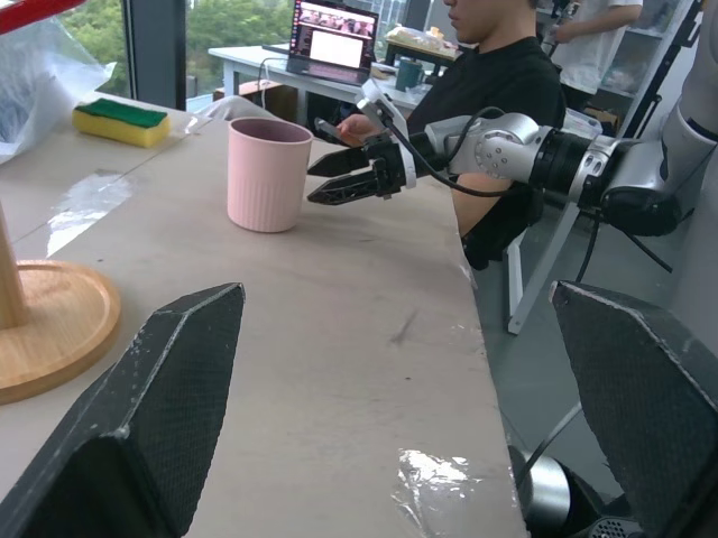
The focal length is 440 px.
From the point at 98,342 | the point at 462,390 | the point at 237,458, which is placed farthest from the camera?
the point at 462,390

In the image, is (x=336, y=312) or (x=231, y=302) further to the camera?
(x=336, y=312)

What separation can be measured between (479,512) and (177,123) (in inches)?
26.01

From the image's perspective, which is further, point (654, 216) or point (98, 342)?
point (654, 216)

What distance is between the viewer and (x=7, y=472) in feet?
0.663

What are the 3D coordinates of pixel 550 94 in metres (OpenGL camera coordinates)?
(0.360, 0.334, -0.830)

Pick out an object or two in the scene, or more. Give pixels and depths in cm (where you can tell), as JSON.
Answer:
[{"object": "person", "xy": [494, 101]}, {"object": "mug", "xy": [267, 175], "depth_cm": 40.9}]

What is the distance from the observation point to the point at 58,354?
25.2cm

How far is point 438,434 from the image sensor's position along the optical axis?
0.274 metres

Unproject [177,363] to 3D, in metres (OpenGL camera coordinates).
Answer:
(-0.028, -0.014, -0.068)

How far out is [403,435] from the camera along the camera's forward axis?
0.879ft

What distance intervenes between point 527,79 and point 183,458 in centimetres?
92.4

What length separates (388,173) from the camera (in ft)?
1.460

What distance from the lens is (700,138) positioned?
13.55 inches

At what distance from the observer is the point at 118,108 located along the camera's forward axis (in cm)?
58.9

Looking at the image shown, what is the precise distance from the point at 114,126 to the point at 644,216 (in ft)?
1.993

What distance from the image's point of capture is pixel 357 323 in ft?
1.144

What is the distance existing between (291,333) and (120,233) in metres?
0.194
